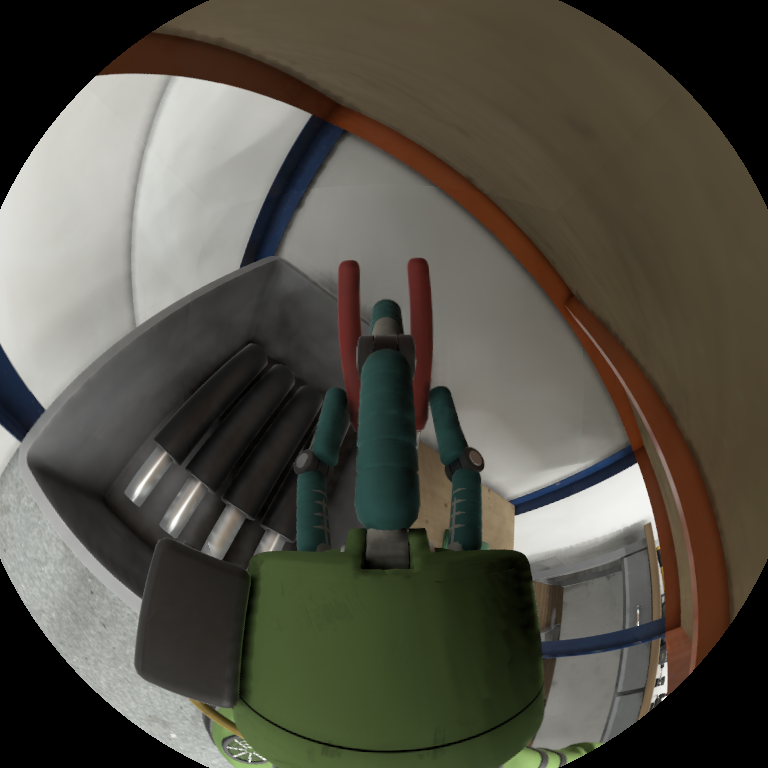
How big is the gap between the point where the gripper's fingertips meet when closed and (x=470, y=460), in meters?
0.06

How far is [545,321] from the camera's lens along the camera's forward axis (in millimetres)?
325

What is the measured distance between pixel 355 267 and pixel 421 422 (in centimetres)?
9.7

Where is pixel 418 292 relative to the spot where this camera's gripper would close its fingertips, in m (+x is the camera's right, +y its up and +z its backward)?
(0.017, 0.051, -0.003)

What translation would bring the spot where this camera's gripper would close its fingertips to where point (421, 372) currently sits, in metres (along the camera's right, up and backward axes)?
(0.019, 0.006, -0.008)

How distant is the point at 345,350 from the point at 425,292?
5.6 centimetres

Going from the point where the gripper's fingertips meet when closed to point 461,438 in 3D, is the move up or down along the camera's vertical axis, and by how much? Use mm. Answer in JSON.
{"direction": "down", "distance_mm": 27}

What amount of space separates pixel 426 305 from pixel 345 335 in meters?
0.05

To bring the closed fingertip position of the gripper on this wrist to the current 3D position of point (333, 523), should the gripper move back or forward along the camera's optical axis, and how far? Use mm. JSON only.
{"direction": "forward", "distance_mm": 155}

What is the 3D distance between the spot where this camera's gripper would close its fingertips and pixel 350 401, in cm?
2.6

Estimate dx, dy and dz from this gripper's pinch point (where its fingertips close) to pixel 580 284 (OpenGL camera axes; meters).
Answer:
(0.194, 0.099, -0.054)

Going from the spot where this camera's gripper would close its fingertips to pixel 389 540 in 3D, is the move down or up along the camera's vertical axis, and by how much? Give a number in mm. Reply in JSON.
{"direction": "down", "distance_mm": 30}

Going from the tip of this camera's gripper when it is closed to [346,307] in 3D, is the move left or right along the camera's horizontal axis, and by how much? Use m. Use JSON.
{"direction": "left", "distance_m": 0.023}

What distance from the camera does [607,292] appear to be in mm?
119

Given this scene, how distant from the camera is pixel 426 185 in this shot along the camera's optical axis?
10.21 inches

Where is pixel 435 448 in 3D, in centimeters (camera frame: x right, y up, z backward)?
(12.0, -15.0, -57.0)

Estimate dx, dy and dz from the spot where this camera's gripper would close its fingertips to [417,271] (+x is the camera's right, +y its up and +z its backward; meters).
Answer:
(0.017, 0.063, -0.001)

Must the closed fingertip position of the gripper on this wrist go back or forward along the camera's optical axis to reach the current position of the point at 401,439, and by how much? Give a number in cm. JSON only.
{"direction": "back", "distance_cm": 8.0}

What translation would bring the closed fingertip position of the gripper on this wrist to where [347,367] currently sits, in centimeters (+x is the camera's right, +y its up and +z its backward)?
(-2.2, 0.9, -0.8)

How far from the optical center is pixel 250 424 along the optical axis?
11.88 inches
